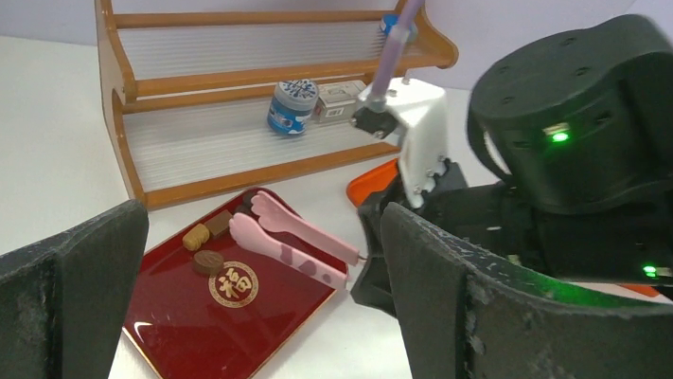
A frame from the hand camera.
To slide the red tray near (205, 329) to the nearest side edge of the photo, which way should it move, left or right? left
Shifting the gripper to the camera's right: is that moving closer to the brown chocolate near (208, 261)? no
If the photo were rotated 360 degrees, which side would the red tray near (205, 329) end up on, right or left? left
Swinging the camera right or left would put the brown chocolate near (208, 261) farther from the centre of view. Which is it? right
